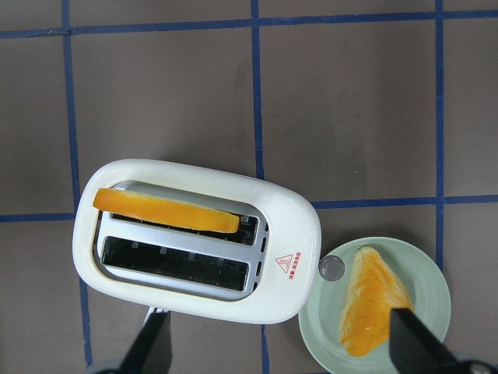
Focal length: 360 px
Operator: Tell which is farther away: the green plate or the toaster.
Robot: green plate
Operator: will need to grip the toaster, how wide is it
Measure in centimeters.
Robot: 13.0
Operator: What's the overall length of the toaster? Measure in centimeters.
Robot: 21.8
